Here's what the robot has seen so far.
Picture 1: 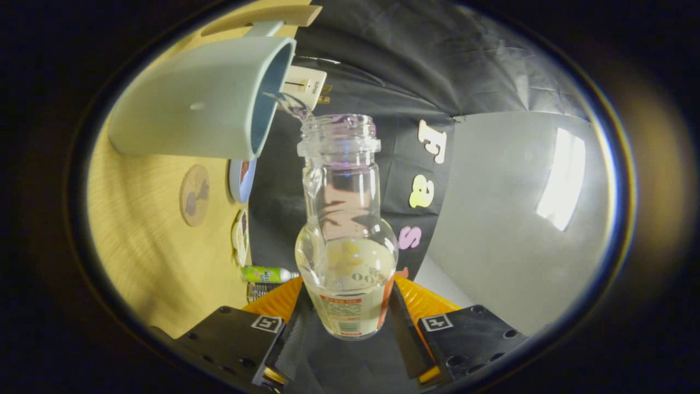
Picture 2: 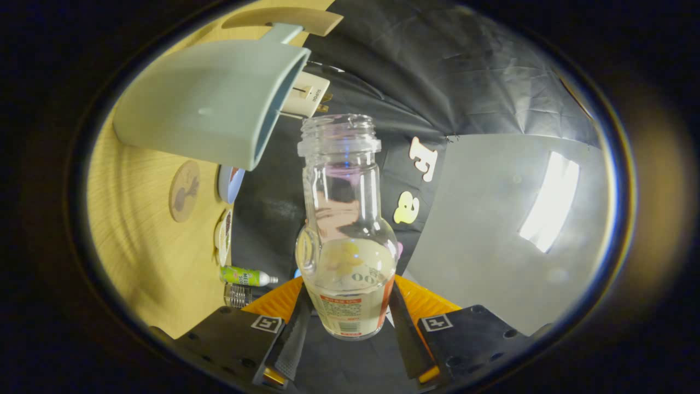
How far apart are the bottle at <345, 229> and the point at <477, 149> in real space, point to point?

162.6 cm.

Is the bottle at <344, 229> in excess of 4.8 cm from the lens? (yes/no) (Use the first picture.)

Yes.

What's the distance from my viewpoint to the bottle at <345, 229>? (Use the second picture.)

8.9 cm.

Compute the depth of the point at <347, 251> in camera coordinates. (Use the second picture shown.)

8.7 cm.

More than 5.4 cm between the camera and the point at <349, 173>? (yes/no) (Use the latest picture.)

Yes.

